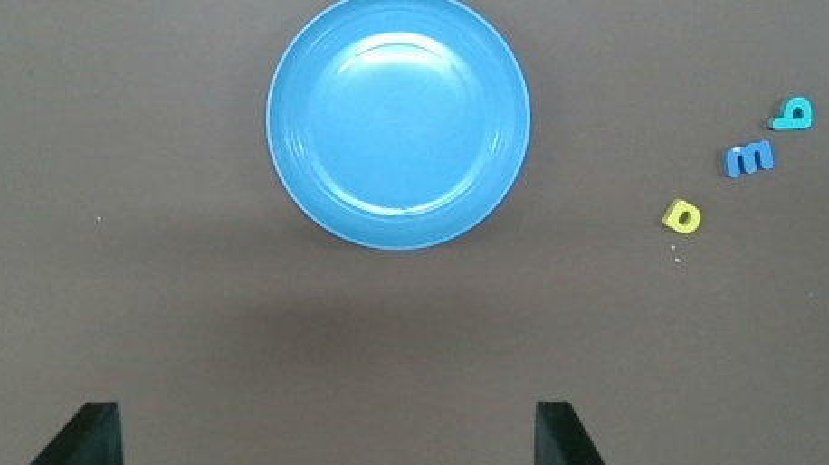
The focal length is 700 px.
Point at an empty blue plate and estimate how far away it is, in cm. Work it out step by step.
Position in the image: (399, 120)
Endpoints: (266, 108), (529, 129)
Size in the image = √((529 − 266)² + (129 − 108)²) = 264 px
Physical size ≈ 19.8 cm
Distance = focal length × physical size ÷ size in the image = 700 × 19.8 ÷ 264 = 52.5 cm
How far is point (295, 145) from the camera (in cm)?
53.7
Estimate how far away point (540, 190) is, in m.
0.559
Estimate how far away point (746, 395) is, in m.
0.582
